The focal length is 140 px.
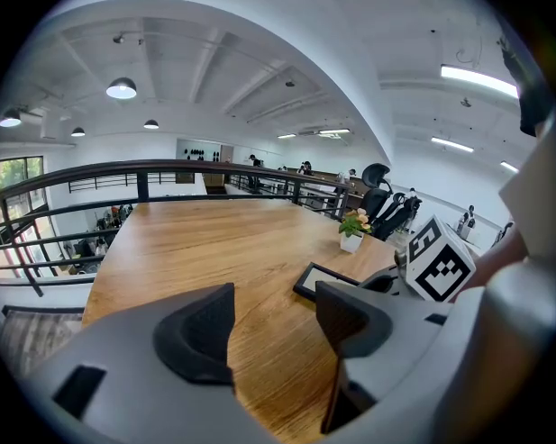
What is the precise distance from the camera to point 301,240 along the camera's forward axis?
1.551ft

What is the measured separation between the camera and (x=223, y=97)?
10.645ft

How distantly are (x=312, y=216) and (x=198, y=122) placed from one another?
580.1cm

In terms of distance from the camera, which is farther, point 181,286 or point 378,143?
point 378,143

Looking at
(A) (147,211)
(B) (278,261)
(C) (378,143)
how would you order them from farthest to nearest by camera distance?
(C) (378,143) → (A) (147,211) → (B) (278,261)

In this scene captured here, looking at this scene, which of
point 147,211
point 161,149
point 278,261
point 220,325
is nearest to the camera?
point 220,325

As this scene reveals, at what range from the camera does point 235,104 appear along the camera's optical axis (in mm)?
3500

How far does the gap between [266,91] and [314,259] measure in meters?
4.628

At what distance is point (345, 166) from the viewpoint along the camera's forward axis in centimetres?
478.0

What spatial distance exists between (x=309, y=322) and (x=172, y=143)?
619.4 centimetres

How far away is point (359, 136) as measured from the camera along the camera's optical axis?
4195 mm

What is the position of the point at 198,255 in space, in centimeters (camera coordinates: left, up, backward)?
(19.1, -8.2, -29.7)

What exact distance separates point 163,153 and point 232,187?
118.05 inches

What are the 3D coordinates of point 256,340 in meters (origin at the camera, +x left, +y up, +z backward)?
(0.029, -0.166, -0.154)

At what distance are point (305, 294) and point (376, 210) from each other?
904 mm

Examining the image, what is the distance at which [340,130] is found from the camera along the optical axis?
3.822m

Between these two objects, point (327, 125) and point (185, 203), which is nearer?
point (185, 203)

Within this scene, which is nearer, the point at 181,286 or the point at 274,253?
the point at 181,286

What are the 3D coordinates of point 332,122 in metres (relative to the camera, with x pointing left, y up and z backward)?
(-1.931, 3.515, -3.959)

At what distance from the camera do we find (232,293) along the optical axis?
86 mm

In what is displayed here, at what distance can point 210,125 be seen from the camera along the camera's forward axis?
14.003 ft

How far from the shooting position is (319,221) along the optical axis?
734 millimetres

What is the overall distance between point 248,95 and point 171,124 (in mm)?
2926
